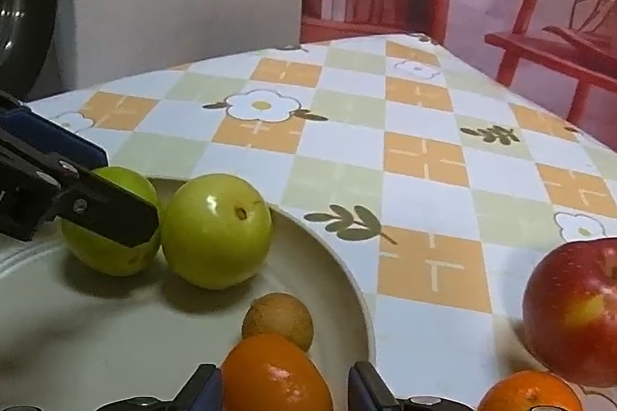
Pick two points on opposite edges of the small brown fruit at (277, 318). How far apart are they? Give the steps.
Real size ≈ 2.5 cm
Edges: (246, 312), (313, 326)
Size in pixels = √((313 − 246)² + (326 − 312)²) = 68 px
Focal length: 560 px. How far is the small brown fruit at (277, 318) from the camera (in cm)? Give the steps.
Distance = focal length × real size / size in pixels = 560 × 2.5 / 68 = 20.6 cm
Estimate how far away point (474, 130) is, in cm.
39.4
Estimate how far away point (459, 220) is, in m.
0.302
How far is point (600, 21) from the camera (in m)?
0.670
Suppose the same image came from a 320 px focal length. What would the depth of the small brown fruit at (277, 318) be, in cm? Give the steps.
Distance = focal length × real size / size in pixels = 320 × 2.5 / 68 = 11.8 cm
